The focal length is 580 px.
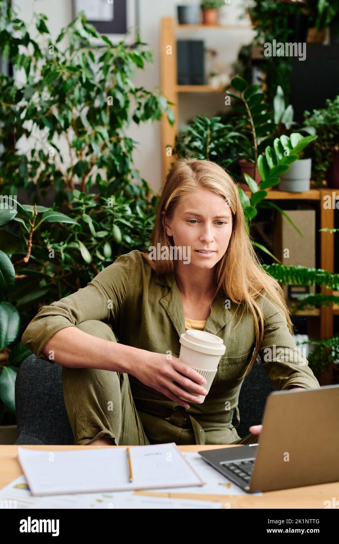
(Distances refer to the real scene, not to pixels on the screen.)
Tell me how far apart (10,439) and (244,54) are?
2.81 meters

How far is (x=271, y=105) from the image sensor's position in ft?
9.44

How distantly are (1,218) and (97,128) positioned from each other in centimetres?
75

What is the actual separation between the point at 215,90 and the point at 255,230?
1537 millimetres

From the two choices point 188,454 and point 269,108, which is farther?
point 269,108

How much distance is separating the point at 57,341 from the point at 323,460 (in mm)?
631

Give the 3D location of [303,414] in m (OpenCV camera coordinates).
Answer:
(0.20, 0.21, 0.86)

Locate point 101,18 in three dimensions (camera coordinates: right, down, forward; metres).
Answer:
(-0.51, -1.91, 4.35)

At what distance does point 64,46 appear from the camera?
14.4 ft

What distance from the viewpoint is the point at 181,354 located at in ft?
3.50

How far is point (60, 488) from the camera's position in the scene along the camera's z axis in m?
0.86

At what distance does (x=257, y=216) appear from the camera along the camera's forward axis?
3146mm

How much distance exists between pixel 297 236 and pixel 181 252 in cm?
115

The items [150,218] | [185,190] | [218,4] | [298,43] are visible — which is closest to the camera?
[185,190]

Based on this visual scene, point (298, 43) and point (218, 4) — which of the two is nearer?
point (298, 43)

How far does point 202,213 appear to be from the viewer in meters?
1.45

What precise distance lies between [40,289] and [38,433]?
2.27 ft

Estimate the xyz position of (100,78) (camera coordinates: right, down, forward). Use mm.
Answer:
(-301, -845, 2516)

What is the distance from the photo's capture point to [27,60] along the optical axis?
2.40 metres

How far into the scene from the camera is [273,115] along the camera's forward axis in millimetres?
2615

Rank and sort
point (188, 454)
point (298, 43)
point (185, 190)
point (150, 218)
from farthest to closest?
1. point (298, 43)
2. point (150, 218)
3. point (185, 190)
4. point (188, 454)

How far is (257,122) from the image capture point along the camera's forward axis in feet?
7.63

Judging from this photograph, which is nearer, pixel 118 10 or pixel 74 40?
pixel 74 40
